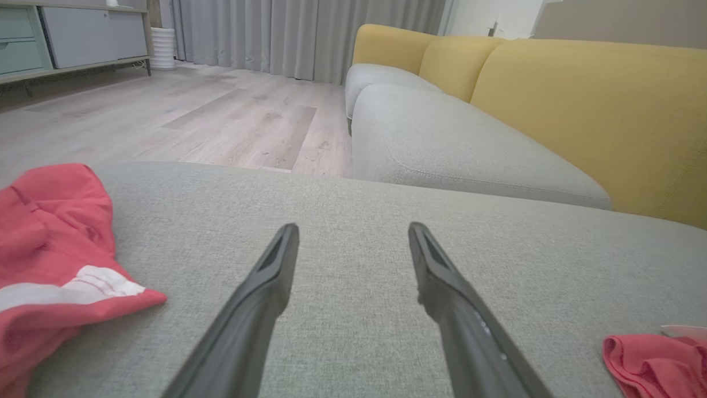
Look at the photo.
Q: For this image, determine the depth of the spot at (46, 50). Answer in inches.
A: 56.5 in
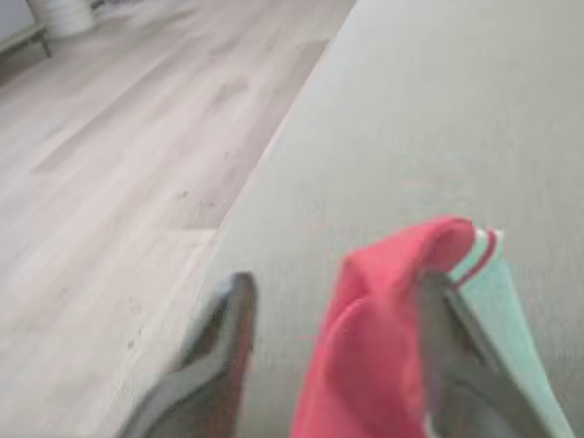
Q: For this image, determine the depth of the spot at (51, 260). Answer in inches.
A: 48.6 in
